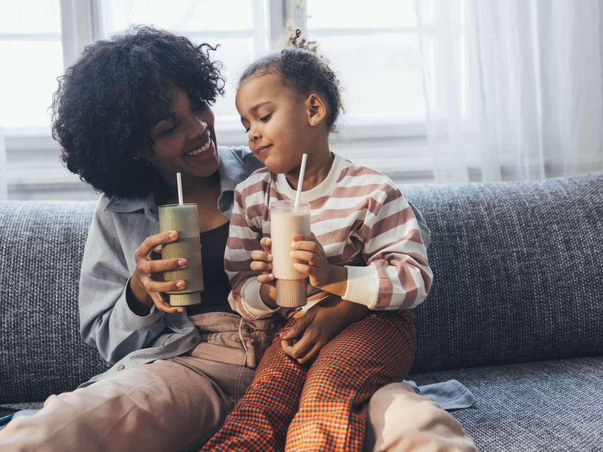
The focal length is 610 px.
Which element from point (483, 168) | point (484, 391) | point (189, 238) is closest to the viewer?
point (189, 238)

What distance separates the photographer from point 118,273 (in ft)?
5.09

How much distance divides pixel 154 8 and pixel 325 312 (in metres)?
1.57

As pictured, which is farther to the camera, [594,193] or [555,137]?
[555,137]

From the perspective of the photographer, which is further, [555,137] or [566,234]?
[555,137]

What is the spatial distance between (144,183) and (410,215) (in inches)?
28.0

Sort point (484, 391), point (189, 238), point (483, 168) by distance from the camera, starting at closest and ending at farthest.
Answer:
1. point (189, 238)
2. point (484, 391)
3. point (483, 168)

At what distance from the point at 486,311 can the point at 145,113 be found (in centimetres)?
109

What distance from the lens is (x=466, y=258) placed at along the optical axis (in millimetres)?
1803

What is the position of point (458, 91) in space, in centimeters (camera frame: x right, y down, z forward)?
(60, -52, 236)

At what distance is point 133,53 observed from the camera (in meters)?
1.50

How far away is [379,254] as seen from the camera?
130 centimetres

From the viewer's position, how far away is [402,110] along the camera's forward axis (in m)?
2.52

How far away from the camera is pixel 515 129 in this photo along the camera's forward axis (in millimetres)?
2397

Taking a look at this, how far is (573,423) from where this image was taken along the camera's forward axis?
1.40m

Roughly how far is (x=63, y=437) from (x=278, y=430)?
397 mm

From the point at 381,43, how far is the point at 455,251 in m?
1.05

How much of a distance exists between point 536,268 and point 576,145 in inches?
33.5

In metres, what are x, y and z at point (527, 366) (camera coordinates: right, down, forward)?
(0.66, 0.41, 1.80)

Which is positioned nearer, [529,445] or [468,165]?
[529,445]

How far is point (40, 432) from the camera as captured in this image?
1.10m

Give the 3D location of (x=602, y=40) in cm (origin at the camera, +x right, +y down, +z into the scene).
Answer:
(118, -73, 242)

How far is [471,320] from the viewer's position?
1775 mm
